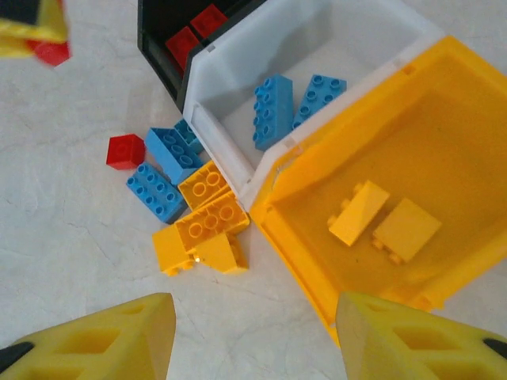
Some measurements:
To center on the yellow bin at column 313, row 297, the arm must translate right.
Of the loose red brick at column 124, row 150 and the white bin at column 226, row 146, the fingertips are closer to the white bin.
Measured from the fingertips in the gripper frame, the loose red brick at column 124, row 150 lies 13.4 cm to the left, 3.3 cm down and 24.2 cm forward.
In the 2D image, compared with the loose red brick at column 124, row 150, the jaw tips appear lower.
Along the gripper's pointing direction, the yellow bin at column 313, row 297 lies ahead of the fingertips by 9.7 cm.
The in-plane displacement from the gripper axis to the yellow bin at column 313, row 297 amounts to 4.3 cm to the right and 9.3 cm down.
